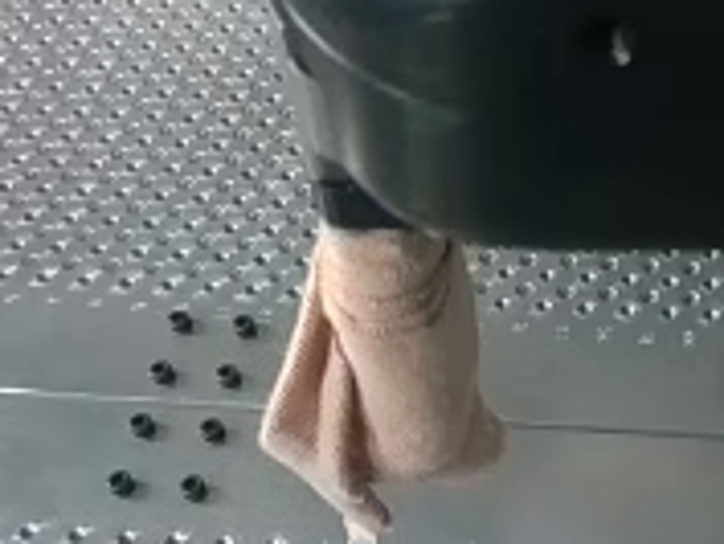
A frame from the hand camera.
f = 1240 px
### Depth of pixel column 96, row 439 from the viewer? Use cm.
~56.3 centimetres

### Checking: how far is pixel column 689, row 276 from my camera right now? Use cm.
~58.8 centimetres

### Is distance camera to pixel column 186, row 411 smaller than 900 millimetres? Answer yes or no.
yes

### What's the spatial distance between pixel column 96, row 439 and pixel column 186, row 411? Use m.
~0.039 metres

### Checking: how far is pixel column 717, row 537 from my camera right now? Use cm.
~48.8 centimetres

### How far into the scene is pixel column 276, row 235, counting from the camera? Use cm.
~64.0 centimetres

